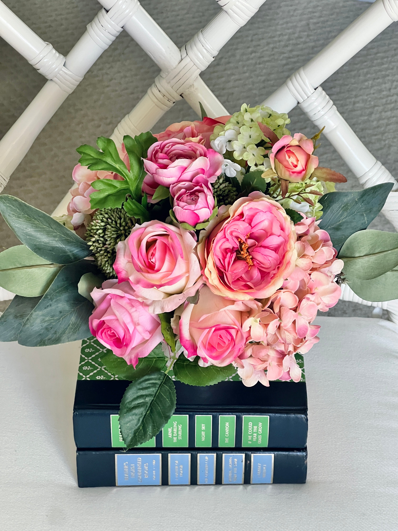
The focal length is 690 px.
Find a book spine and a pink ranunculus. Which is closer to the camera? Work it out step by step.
Book spine: pixel (197, 430), depth: about 57.8 cm
Pink ranunculus: pixel (248, 249), depth: about 48.7 cm
Depths: 48.7 < 57.8
Answer: pink ranunculus
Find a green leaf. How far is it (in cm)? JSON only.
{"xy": [59, 311], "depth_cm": 55.5}
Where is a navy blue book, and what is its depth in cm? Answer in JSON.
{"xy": [189, 467], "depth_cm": 59.2}
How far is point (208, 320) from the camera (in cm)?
50.1
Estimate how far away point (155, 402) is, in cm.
54.1
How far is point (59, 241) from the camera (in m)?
0.54
